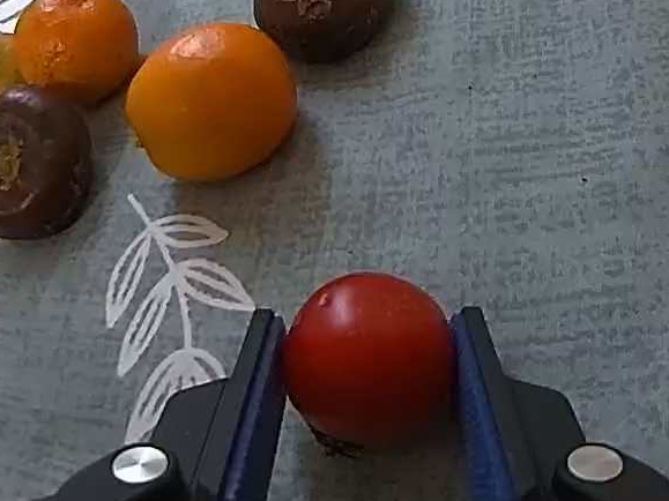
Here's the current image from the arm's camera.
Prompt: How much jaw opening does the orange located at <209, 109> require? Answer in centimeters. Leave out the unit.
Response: 4.0

